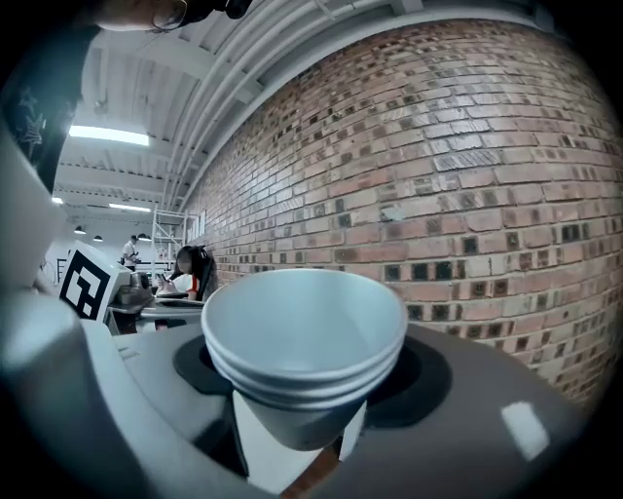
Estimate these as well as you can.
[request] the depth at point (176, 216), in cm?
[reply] approx. 207.1 cm
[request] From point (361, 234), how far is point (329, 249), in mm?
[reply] approx. 124 mm
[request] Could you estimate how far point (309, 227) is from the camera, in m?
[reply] approx. 0.568 m
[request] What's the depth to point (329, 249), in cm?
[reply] approx. 51.1 cm
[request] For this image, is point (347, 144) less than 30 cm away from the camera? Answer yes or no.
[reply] no
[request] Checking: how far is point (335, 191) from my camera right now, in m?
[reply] approx. 0.503 m
